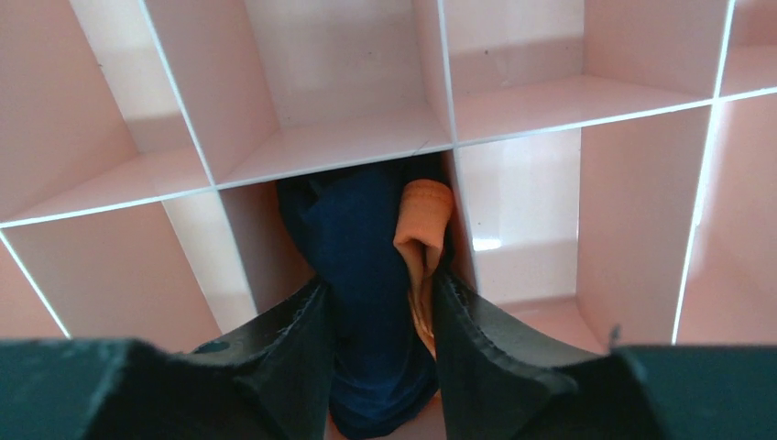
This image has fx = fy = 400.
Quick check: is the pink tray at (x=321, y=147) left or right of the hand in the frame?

left

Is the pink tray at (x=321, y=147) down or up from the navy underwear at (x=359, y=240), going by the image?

up

